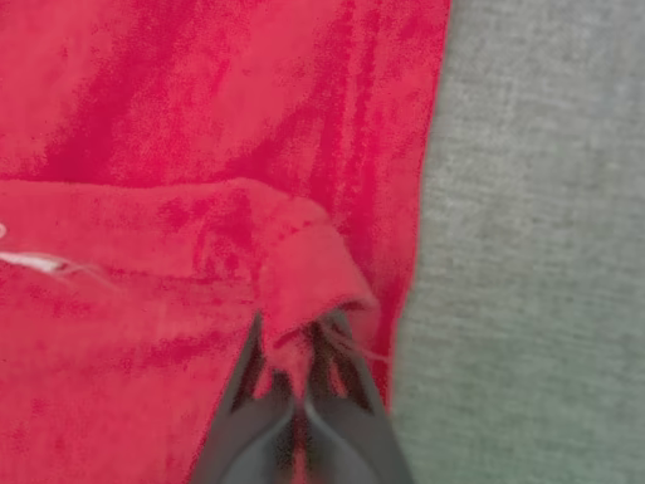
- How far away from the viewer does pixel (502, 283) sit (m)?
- 0.112 m.
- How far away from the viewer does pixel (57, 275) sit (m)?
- 0.115 m.
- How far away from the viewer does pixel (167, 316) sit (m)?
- 0.112 m.
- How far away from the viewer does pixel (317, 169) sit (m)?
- 0.117 m.
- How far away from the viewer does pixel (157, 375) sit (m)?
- 0.111 m.
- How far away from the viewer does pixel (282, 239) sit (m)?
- 0.109 m.
